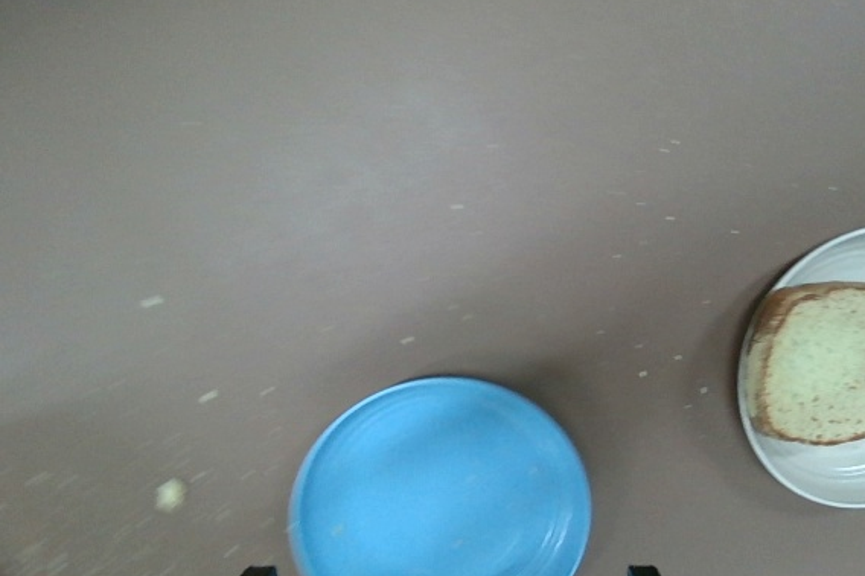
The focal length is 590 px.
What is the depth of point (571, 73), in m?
0.37
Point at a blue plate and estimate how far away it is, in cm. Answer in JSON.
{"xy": [442, 509], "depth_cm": 41.2}
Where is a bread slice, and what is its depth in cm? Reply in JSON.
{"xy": [838, 360], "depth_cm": 38.3}
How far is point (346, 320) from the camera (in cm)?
38.6
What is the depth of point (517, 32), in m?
0.36
